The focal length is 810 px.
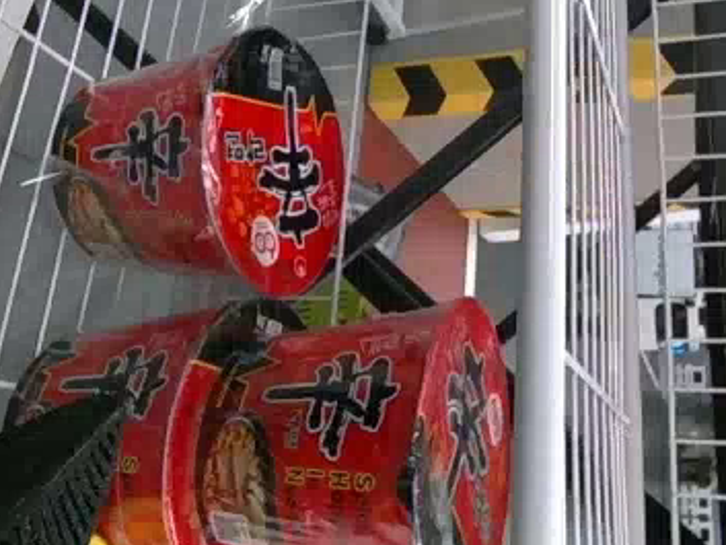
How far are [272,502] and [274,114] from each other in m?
0.19

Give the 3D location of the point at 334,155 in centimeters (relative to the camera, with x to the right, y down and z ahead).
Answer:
(-1.6, -6.9, 47.1)

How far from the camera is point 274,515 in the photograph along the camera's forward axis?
330mm

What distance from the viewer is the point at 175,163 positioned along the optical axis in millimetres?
372

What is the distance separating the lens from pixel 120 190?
1.290ft

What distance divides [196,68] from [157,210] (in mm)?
69

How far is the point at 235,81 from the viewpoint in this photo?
1.251 feet

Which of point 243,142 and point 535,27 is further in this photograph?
point 243,142

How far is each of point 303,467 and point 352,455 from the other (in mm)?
23

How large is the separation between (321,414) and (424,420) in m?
0.04

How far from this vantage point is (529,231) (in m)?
0.20

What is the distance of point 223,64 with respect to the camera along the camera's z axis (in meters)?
0.37

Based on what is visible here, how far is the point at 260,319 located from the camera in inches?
15.53

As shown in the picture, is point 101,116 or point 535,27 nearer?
point 535,27

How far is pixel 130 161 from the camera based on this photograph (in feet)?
1.27

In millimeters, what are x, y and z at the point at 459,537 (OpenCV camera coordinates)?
(40, 107, 339)

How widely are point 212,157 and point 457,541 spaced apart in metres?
0.20

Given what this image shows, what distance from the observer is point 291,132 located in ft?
1.41

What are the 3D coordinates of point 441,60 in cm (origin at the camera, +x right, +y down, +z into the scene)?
(16.7, -45.4, 169.5)

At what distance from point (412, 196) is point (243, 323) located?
321 mm
